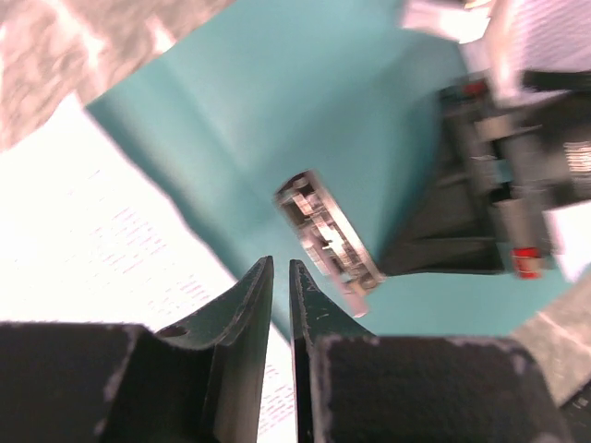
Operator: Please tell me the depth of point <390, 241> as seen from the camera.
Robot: Roughly 234 millimetres.
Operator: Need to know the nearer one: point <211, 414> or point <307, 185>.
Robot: Point <211, 414>.
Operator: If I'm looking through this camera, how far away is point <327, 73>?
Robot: Roughly 222 millimetres.
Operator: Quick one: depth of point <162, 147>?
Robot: Roughly 219 millimetres.
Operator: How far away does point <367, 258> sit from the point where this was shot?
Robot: Roughly 250 millimetres.
